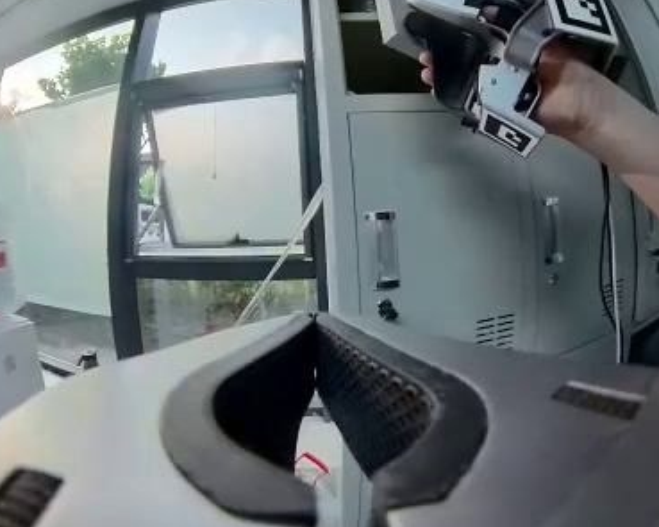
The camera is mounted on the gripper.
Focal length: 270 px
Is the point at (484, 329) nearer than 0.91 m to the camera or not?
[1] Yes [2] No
1
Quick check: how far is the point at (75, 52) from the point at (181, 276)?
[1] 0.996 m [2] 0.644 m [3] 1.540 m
3
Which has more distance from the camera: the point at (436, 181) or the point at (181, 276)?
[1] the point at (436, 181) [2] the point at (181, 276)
2
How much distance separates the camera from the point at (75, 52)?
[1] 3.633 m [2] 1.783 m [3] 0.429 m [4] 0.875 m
4
